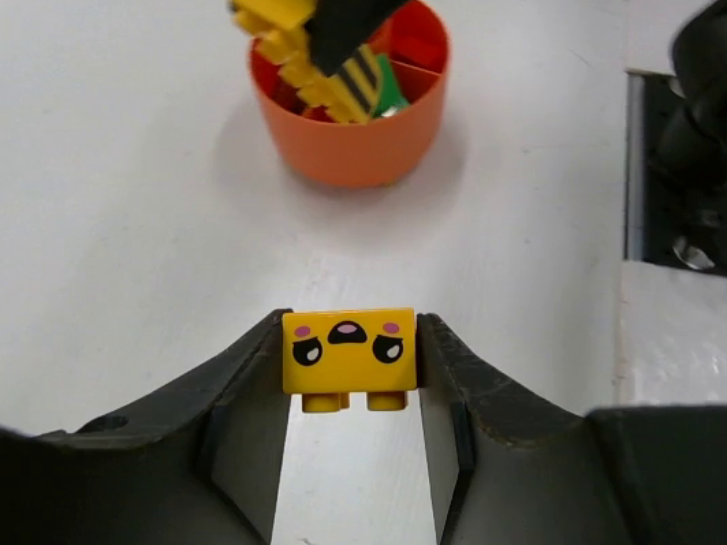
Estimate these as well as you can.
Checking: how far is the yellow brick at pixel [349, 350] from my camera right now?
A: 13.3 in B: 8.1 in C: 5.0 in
C

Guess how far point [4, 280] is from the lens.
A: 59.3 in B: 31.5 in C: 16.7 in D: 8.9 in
C

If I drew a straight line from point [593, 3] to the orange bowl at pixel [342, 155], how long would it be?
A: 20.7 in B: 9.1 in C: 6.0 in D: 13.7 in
D

